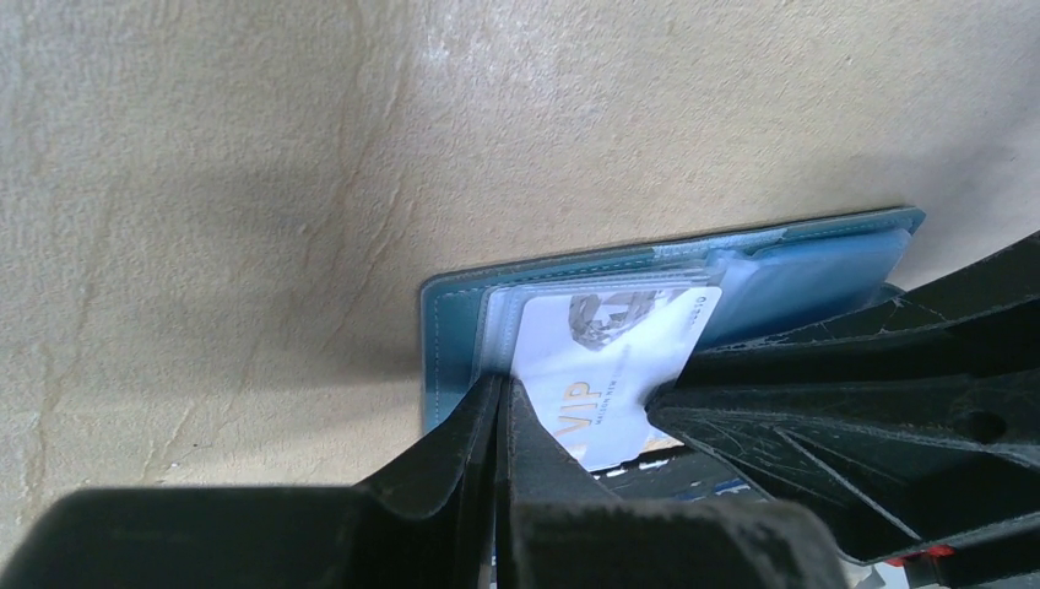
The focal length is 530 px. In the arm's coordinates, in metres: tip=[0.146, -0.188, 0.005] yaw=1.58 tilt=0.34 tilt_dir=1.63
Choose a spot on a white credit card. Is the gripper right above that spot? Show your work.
White credit card: pixel (605, 342)
Where the gripper would land: (493, 369)
Gap right in the image ≈ 0.029 m
Gap up in the image ≈ 0.012 m
Image right, in the arm's axes = (cos(yaw), sin(yaw)) = (cos(1.58), sin(1.58)) = (-0.009, 1.000)
Image up, in the arm's axes = (-sin(yaw), cos(yaw)) = (-1.000, -0.009)
Move = gap right · image right + gap up · image up = 0.029 · (-0.009, 1.000) + 0.012 · (-1.000, -0.009) = (-0.012, 0.029) m
Goal = tip + move = (0.146, -0.188) + (-0.012, 0.029) = (0.134, -0.159) m
Distance to move = √((-0.012)² + 0.029²) = 0.031 m
Lined up (within 0.02 m)? 0.031 ≥ 0.02, so no
